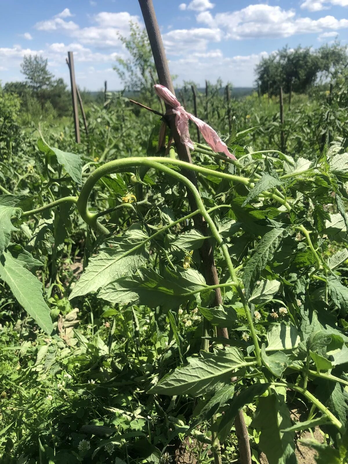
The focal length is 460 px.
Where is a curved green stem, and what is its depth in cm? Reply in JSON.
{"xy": [196, 196], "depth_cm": 68.4}
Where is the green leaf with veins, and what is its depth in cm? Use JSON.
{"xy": [154, 287], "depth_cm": 65.9}
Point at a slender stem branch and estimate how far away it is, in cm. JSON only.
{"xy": [314, 402], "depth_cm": 54.3}
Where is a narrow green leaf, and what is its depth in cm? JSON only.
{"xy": [203, 373], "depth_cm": 58.5}
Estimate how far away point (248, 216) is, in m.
0.751
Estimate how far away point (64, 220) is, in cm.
93.1
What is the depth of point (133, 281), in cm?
66.0
